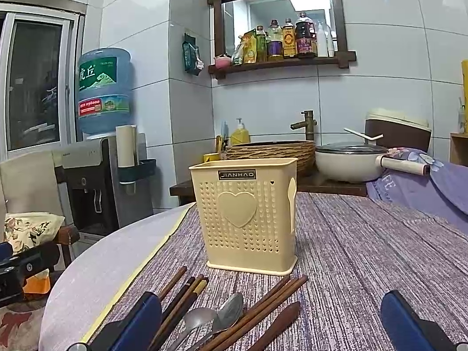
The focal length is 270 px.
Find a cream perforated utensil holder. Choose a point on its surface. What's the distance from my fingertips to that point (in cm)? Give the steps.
Where the fingertips would meet: pixel (271, 288), depth ≈ 12.9 cm
Cream perforated utensil holder: pixel (246, 201), depth ≈ 35.3 cm
Ahead = object depth - fingertip depth = 35.3 - 12.9 = 22.4 cm
Right of the fingertips ≈ -3.1 cm
Down from the fingertips ≈ -5.3 cm
Total distance = √(ahead² + right² + down²) = √(22.4² + (-3.1)² + (-5.3)²) = 23.2 cm
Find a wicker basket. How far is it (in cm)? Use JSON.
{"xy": [302, 151], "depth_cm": 102.9}
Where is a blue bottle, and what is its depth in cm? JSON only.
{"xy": [106, 69], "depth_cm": 87.4}
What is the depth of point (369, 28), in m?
1.081
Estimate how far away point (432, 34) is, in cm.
98.5
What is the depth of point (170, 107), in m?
1.072
